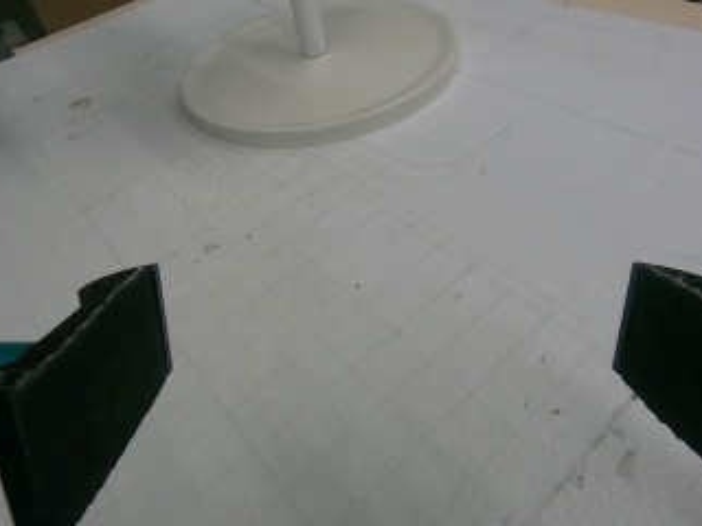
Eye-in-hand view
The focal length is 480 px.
- nearest to cam (point (615, 406)|point (218, 292)): point (615, 406)
- point (525, 272) depth estimate: 20.7 cm
- point (163, 23) depth (from camera): 48.5 cm
- point (586, 183)-point (433, 437) closer to camera: point (433, 437)
- depth reading for point (378, 461): 16.2 cm
